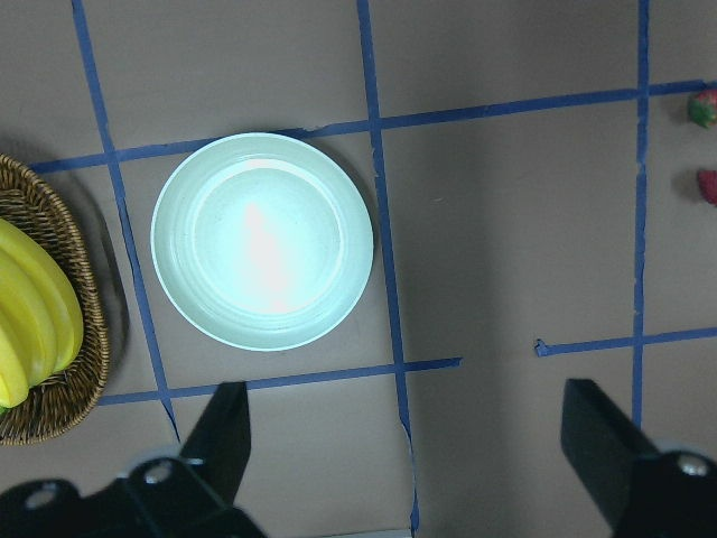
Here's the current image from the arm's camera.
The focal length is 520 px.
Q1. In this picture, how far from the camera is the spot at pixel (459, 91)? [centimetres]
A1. 45.8 centimetres.

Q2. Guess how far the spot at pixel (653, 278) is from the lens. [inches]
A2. About 19.9 inches from the camera.

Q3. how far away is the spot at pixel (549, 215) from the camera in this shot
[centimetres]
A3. 48.8 centimetres or so.

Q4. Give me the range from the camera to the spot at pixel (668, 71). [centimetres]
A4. The camera is 45.8 centimetres from the spot at pixel (668, 71).

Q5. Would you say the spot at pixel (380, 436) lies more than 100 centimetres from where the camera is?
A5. No

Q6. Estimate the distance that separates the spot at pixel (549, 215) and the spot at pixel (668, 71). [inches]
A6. Straight line: 6.3 inches.

